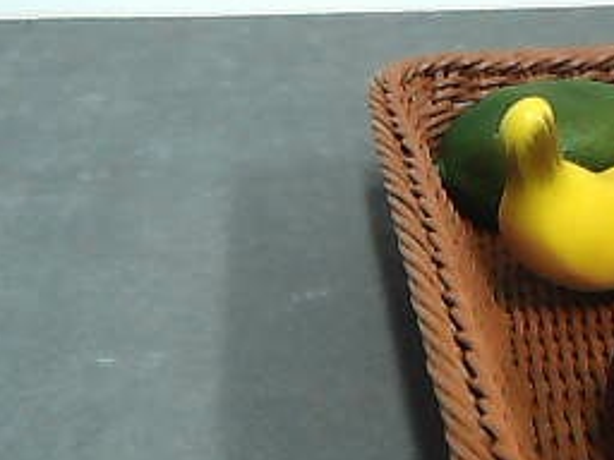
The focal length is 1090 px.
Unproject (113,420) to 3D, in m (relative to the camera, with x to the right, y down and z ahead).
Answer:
(-0.061, 0.060, 0.340)

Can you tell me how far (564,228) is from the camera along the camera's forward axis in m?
0.34

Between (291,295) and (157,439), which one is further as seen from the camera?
(291,295)

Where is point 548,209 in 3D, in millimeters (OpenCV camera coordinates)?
(73, -6, 332)

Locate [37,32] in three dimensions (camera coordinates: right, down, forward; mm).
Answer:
(-167, -122, 698)

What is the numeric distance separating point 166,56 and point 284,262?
261 millimetres

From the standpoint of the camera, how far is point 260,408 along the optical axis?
0.34 meters

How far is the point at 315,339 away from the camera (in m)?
0.38

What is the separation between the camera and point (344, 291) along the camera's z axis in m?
0.41

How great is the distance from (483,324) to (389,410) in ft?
0.20

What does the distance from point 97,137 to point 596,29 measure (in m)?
0.32

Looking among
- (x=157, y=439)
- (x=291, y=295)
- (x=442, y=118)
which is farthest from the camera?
(x=442, y=118)

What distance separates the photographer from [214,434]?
332 millimetres

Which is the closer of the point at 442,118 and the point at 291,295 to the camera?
the point at 291,295

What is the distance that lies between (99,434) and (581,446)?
146 mm

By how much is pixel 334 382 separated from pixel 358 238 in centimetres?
10.1

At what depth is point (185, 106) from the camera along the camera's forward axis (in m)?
0.58

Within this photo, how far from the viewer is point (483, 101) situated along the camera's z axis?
1.376ft

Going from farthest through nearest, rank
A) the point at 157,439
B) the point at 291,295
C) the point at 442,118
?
the point at 442,118 → the point at 291,295 → the point at 157,439

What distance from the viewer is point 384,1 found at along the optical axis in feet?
2.35

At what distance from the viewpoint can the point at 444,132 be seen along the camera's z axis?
42.3 centimetres
